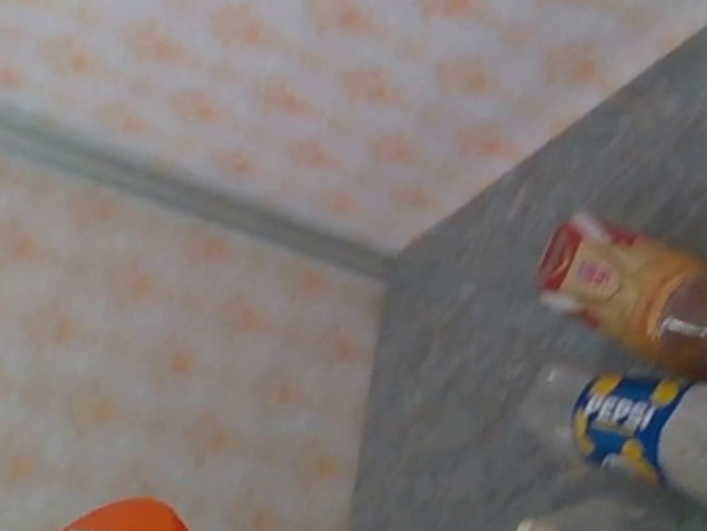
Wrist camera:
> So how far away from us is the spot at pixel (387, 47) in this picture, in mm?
It's roughly 700 millimeters from the lens.
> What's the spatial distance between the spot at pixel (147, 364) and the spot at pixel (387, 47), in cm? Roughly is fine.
Looks like 43 centimeters.
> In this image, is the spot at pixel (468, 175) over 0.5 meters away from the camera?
Yes
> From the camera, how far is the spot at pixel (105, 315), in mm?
896 millimeters or so.
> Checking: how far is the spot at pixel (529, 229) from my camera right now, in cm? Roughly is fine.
72 centimeters, roughly.
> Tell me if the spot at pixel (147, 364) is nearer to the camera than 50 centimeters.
No
